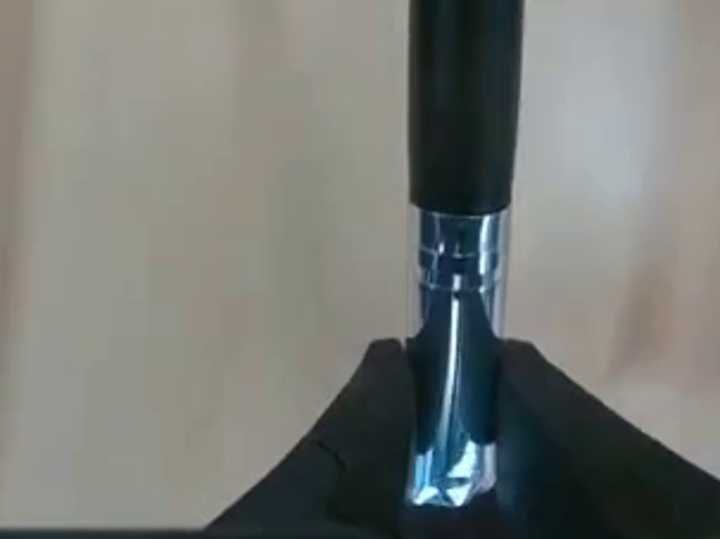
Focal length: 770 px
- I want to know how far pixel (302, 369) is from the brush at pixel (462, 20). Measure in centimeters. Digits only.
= 10.7
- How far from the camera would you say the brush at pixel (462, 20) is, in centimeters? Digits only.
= 8.6
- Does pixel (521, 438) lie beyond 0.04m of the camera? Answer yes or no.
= yes
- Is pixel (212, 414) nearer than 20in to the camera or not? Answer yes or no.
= yes
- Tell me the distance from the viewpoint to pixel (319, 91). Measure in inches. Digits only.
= 6.7
